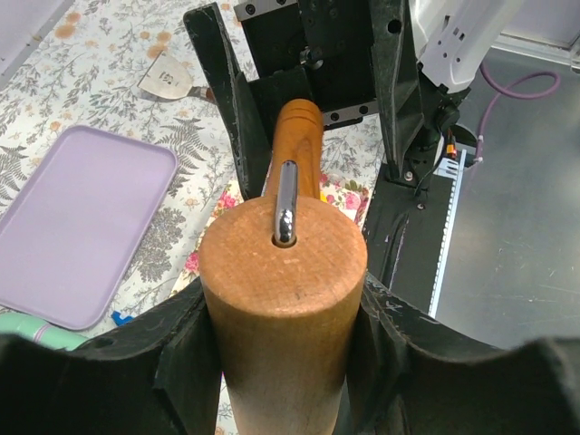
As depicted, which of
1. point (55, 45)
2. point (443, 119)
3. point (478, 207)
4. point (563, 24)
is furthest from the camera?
point (55, 45)

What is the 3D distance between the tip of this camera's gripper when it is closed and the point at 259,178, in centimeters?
9.4

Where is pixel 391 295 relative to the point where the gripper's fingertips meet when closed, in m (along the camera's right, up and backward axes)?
(0.026, 0.000, 0.047)

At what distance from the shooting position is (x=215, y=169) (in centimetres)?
64.3

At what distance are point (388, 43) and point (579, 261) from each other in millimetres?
545

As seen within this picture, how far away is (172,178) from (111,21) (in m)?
0.408

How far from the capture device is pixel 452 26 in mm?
464

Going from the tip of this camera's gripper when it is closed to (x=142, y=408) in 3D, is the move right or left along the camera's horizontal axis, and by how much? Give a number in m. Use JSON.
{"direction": "left", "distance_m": 0.022}

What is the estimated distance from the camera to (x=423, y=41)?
36.2 centimetres

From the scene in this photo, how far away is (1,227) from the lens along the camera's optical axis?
23.76 inches

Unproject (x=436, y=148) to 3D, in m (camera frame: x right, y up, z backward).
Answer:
(0.242, 0.114, -0.640)

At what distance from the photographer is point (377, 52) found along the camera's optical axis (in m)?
0.205

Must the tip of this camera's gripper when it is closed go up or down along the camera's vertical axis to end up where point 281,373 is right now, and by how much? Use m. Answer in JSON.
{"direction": "down", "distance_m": 0.017}

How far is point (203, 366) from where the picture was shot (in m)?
0.090

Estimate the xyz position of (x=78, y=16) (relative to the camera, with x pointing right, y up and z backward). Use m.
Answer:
(-0.432, 0.410, -0.799)

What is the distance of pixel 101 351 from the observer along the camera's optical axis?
64mm

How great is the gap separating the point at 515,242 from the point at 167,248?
52.4cm

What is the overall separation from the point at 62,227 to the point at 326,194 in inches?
16.25

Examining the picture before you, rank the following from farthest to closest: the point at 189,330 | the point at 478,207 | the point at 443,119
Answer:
the point at 478,207
the point at 443,119
the point at 189,330

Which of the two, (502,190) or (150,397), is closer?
(150,397)

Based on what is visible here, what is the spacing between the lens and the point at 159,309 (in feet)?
0.304

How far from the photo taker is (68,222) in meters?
0.605

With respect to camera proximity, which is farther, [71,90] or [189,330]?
[71,90]

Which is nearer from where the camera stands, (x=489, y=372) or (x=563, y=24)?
(x=489, y=372)

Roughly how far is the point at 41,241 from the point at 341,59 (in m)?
0.552

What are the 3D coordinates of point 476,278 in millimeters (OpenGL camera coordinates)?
(270, -89, -556)

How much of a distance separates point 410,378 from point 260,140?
207mm
